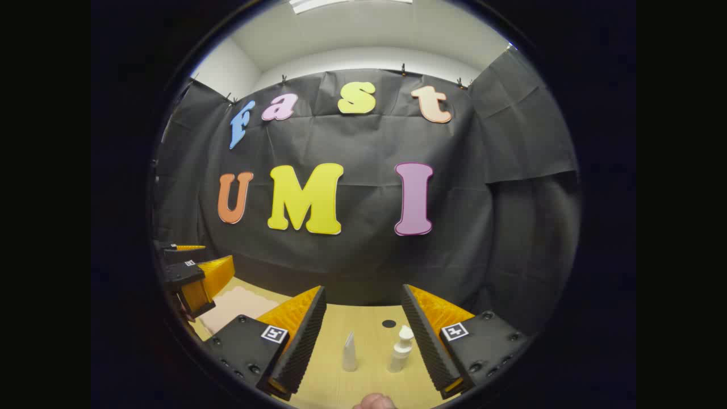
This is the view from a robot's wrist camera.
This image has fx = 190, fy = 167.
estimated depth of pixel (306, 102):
82.8 cm.
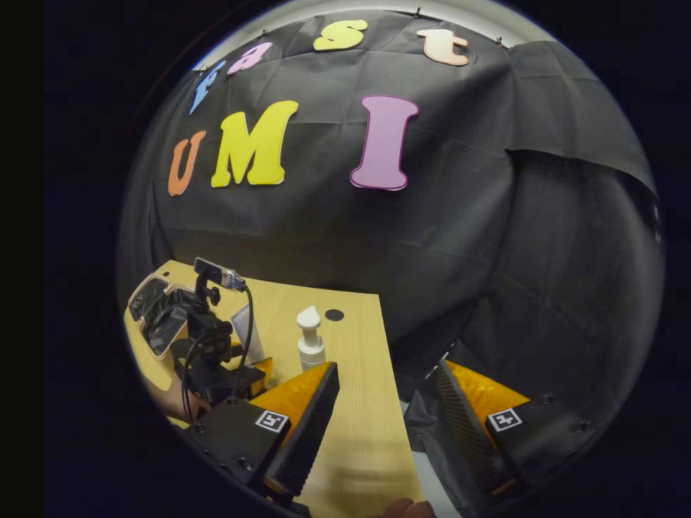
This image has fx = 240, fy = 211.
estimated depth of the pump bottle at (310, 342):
33.7 cm.
